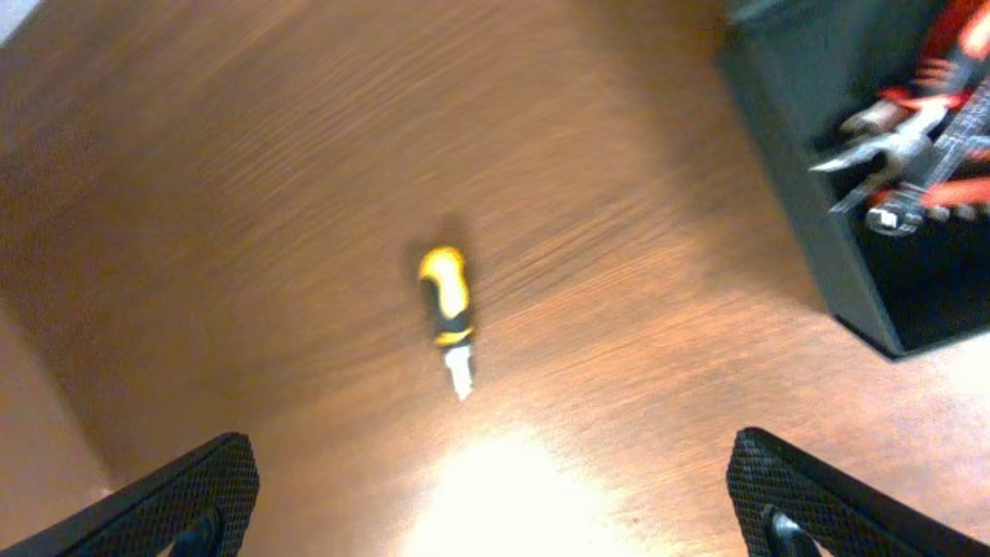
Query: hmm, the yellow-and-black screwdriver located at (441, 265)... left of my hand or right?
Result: left
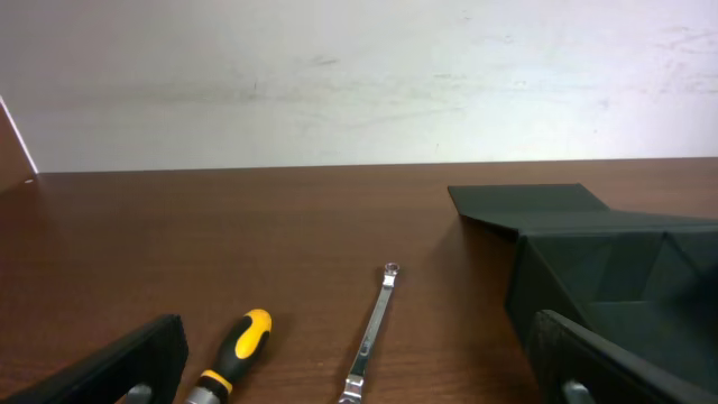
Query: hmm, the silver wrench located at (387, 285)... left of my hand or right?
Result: right
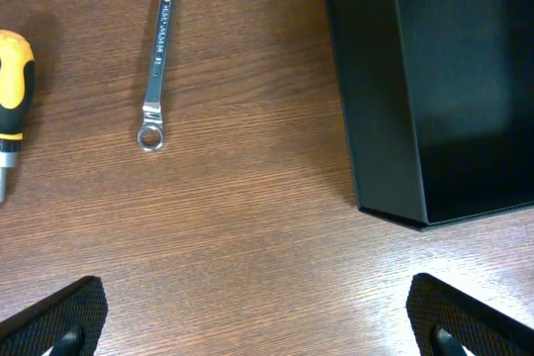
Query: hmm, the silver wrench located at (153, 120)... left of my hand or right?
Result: left
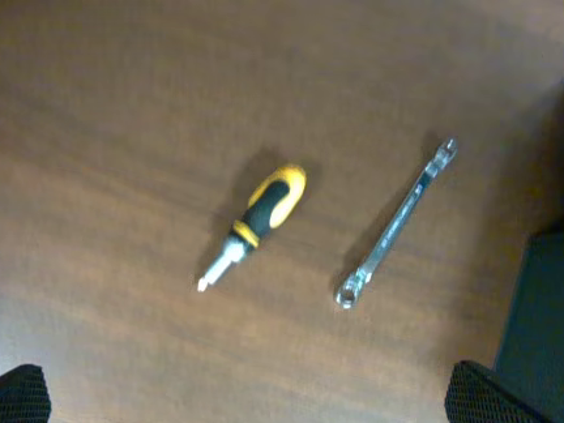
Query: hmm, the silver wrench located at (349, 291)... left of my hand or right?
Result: right
